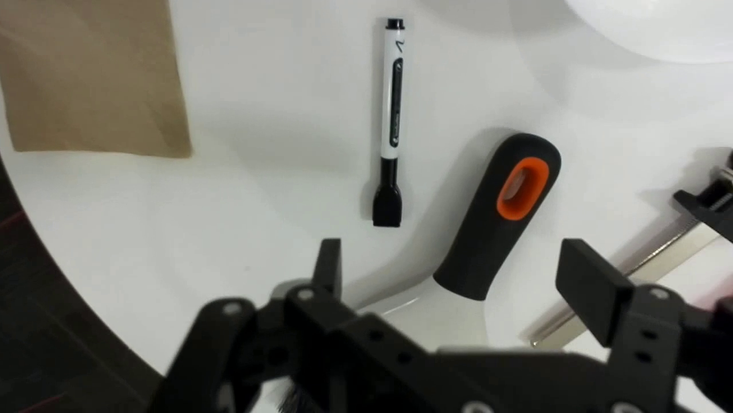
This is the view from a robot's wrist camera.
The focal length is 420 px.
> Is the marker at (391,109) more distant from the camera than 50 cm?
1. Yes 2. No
2.
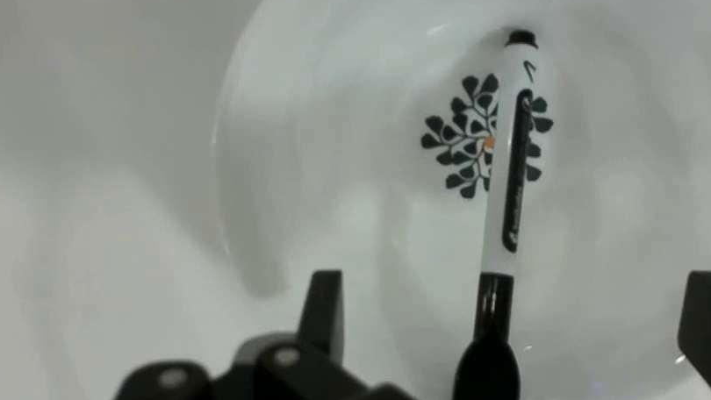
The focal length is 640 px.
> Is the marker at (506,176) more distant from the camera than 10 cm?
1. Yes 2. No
1.
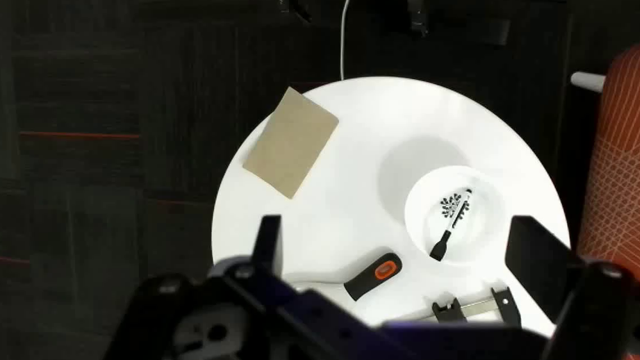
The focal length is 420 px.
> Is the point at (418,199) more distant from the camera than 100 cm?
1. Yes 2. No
2.
